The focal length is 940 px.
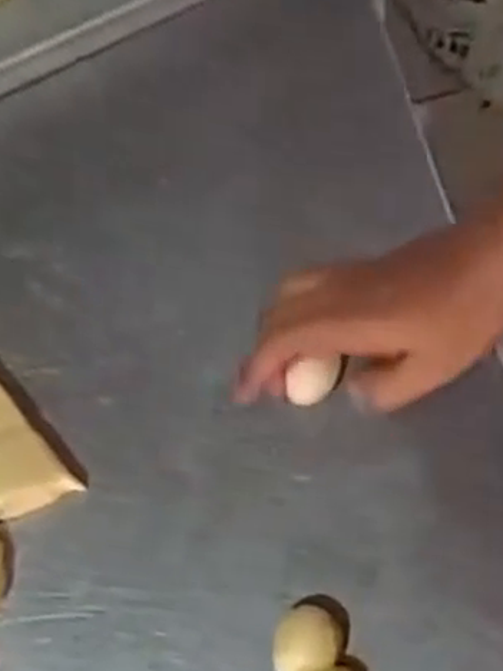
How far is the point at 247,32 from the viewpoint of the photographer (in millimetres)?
726

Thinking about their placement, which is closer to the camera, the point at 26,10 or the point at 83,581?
the point at 83,581

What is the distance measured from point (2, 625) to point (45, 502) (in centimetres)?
7.1

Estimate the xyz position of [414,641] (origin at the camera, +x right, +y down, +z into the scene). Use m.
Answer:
(0.088, 0.165, 0.489)

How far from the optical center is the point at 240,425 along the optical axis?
54.9 cm

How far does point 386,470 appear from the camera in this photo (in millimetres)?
529

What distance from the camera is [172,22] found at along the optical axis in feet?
2.200

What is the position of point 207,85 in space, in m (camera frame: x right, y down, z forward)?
(-0.028, -0.167, 0.669)

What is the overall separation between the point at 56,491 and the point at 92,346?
94 mm

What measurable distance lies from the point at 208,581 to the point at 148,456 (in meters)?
0.081

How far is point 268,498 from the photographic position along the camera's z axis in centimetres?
52.9

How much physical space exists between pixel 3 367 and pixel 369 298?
0.220m

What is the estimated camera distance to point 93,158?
2.014ft

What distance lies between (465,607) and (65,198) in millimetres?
346

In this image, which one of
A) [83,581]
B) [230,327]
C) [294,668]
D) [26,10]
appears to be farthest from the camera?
[26,10]

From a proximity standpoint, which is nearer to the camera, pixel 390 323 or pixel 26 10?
pixel 390 323

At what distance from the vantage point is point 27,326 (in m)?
0.589

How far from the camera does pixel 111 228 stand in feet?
1.982

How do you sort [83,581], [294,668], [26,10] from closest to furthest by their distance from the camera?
[294,668] → [83,581] → [26,10]

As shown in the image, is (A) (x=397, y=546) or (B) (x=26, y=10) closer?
(A) (x=397, y=546)

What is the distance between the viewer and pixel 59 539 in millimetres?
529

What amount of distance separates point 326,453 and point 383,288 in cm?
10.7

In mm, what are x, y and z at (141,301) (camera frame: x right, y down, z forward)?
(-66, -19, 587)
